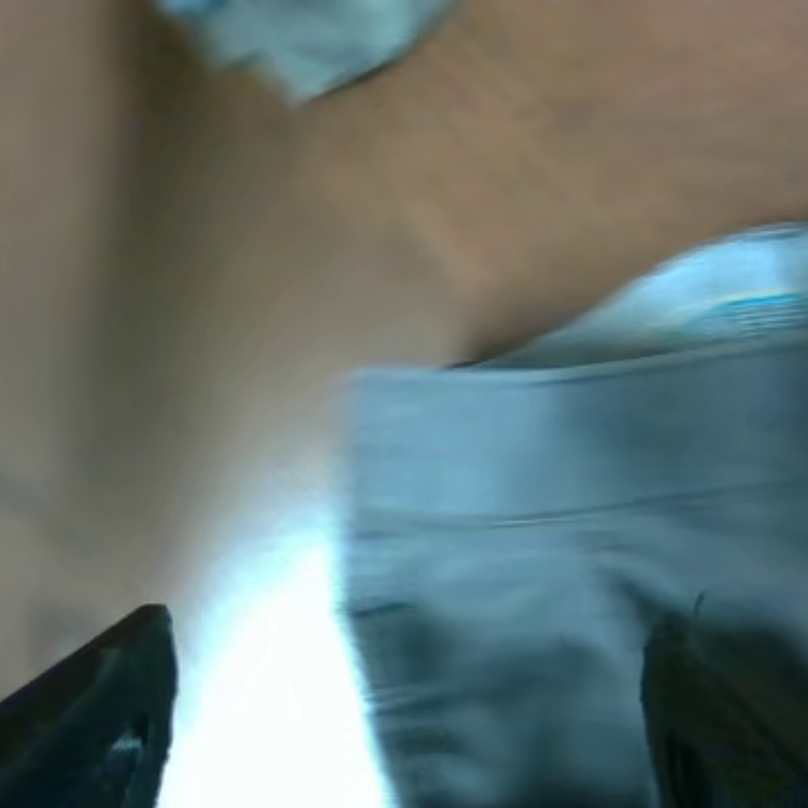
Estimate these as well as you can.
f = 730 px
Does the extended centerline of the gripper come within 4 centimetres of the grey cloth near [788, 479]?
No
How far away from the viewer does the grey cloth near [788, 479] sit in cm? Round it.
I'd estimate 18 centimetres.
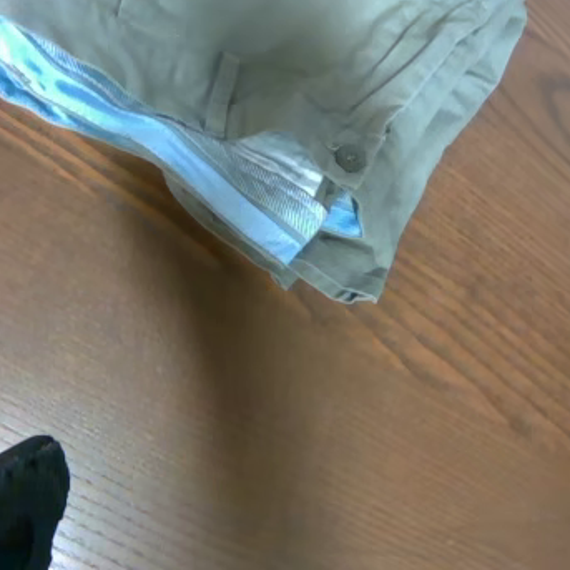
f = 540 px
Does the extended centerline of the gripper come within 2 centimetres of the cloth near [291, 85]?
No
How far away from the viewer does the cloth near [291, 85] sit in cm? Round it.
I'd estimate 30 centimetres.
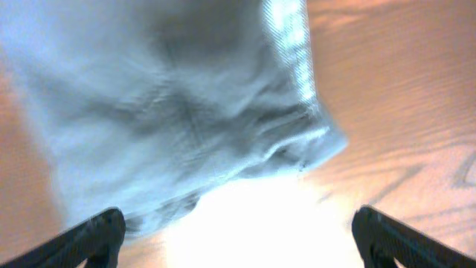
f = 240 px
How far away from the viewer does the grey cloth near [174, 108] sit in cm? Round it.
I'd estimate 25 centimetres.
